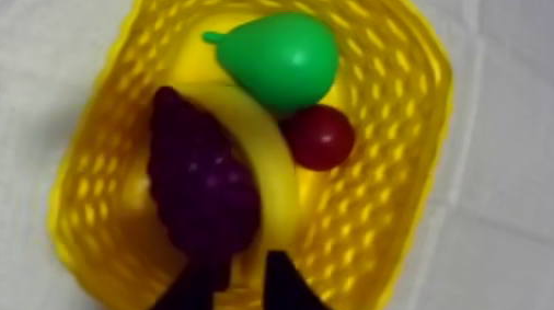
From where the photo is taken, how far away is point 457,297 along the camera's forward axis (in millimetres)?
344

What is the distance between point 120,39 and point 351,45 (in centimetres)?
16.2

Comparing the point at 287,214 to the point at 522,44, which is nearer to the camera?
the point at 287,214

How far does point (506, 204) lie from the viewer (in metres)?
0.36

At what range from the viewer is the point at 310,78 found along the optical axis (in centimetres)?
25.2

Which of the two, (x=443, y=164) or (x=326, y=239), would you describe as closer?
(x=326, y=239)

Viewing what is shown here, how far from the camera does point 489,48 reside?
36.5cm

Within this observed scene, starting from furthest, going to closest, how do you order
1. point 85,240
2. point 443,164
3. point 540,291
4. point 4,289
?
1. point 540,291
2. point 443,164
3. point 4,289
4. point 85,240

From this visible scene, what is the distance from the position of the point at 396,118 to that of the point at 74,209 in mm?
197

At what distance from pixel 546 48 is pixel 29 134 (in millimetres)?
497

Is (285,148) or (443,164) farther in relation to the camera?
(443,164)

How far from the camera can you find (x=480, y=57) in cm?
36.1

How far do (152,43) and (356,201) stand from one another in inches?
6.25

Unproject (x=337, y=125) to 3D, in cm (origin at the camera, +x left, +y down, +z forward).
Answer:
(-3.9, -1.9, 27.2)

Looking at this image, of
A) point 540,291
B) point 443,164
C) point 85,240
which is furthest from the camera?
point 540,291

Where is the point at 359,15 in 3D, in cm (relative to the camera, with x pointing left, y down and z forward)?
(-5.2, -8.7, 25.3)

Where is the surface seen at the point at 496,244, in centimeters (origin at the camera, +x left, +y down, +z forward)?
(-20.9, 8.3, 35.9)

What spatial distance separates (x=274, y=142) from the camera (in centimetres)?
26.7

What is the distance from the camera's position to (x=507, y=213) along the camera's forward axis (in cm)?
36.3

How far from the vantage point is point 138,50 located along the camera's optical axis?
21.1 cm

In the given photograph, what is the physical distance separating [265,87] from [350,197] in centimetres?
9.1

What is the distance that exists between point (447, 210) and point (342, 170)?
11.7cm

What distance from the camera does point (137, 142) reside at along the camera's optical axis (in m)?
0.25
